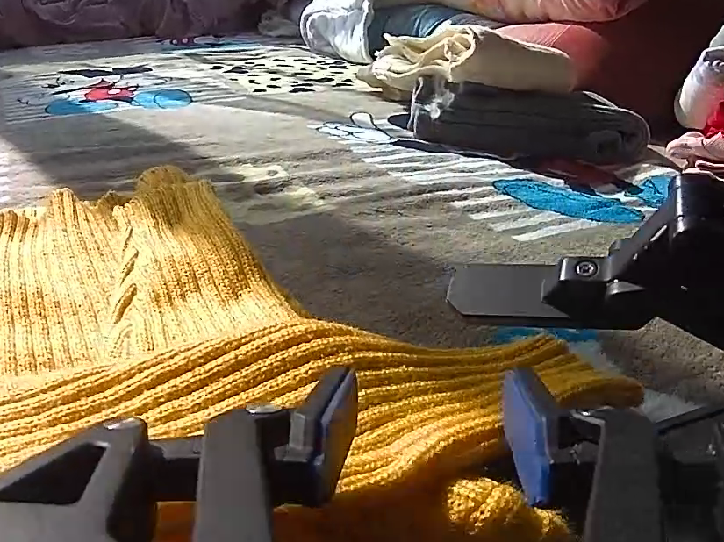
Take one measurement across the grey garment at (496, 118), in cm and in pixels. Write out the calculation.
Physical size ≈ 25.5 cm
Endpoints: (410, 109), (649, 135)
Size in pixels = √((649 - 410)² + (135 - 109)²) = 240 px
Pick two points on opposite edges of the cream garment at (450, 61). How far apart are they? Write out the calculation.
Physical size ≈ 23.9 cm
Endpoints: (366, 66), (567, 56)
Size in pixels = √((567 - 366)² + (66 - 56)²) = 201 px
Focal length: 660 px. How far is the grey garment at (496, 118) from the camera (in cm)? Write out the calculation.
Distance from the camera = focal length × physical size / size in pixels = 660 × 25.5 / 240 = 70.1 cm
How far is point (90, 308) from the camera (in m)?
0.268
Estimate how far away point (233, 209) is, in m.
0.438
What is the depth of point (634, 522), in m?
0.069
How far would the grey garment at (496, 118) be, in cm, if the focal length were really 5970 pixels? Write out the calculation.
Distance from the camera = focal length × physical size / size in pixels = 5970 × 25.5 / 240 = 634.3 cm
